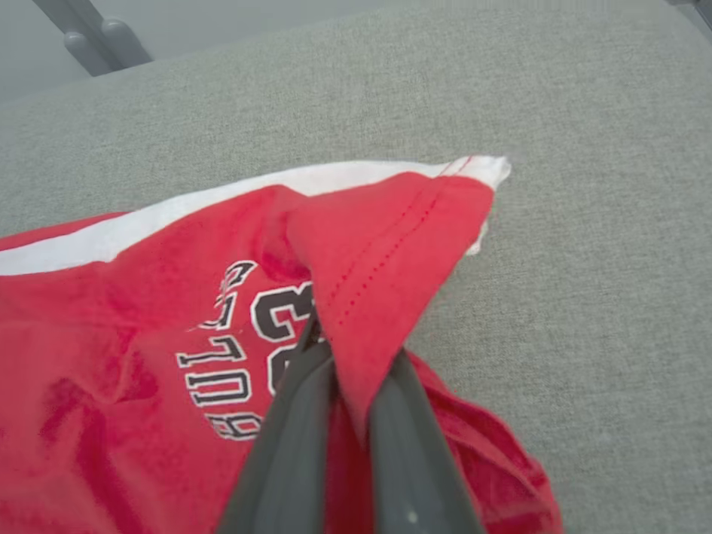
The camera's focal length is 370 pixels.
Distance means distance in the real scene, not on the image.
Give an estimate of the distance between pixel (692, 121) and pixel (657, 40). Round it.
Answer:
6 centimetres
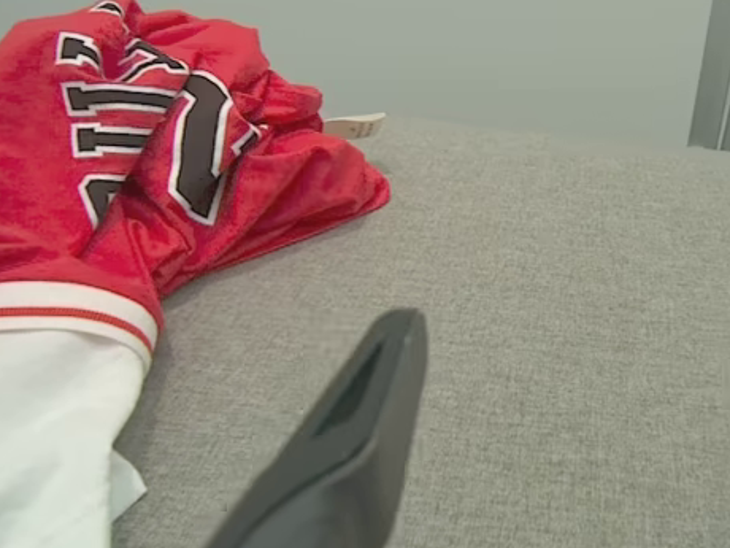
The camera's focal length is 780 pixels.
Give an estimate of the distance between pixel (299, 355) and pixel (614, 348). Round it.
Answer:
12 centimetres
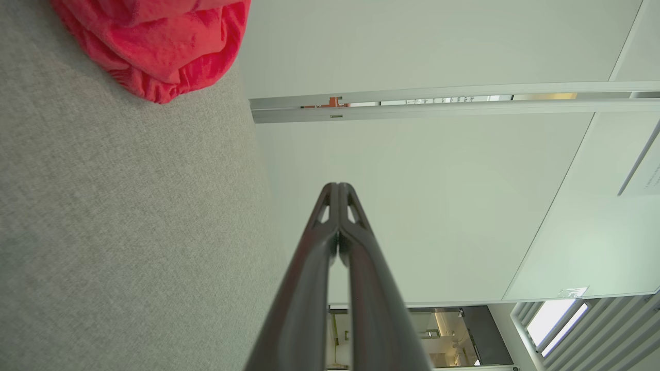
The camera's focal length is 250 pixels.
Give an estimate of the distance between pixel (572, 116) and pixel (63, 66). Round it.
Answer:
102 centimetres
